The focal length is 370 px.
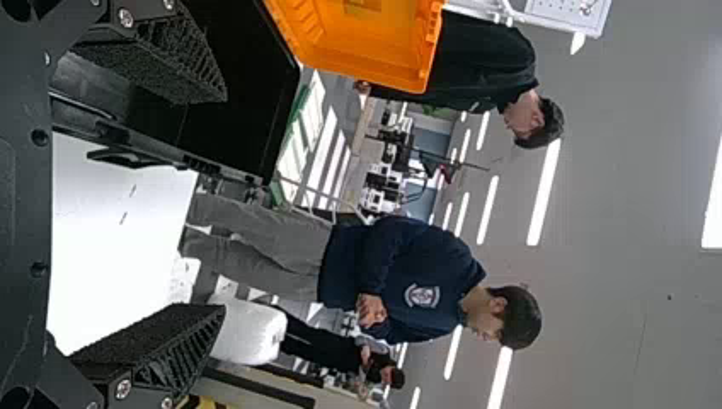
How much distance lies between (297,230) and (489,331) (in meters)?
0.838

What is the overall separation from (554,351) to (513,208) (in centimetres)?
261.6

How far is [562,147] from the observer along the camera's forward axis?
4.236 meters

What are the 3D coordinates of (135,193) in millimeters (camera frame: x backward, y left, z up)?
(-468, 288, 12)

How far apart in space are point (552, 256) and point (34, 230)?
4.189m

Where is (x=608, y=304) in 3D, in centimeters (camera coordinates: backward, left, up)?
(-264.0, -178.5, -73.1)

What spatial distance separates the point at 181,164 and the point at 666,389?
2.636 m

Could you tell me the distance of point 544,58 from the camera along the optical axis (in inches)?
230.02

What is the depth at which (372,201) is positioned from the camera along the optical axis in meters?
9.442

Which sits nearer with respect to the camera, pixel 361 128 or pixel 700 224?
pixel 700 224

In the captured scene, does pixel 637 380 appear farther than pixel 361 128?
No

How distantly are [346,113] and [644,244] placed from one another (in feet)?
13.326

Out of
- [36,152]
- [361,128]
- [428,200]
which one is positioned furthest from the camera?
[428,200]

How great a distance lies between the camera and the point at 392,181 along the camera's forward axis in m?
10.082

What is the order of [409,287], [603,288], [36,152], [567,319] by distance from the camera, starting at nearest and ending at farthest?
1. [36,152]
2. [409,287]
3. [603,288]
4. [567,319]

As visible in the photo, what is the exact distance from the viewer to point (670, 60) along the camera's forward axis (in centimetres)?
275.4

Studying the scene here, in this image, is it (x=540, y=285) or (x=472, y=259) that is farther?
(x=540, y=285)

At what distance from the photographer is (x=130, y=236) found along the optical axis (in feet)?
1.572

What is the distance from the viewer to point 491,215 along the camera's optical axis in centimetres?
656.2

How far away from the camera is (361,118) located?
22.335ft

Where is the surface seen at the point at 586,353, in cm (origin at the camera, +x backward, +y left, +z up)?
(-272.9, -168.0, -112.5)

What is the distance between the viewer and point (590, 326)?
9.150ft

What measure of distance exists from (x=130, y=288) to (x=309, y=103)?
2.580 meters
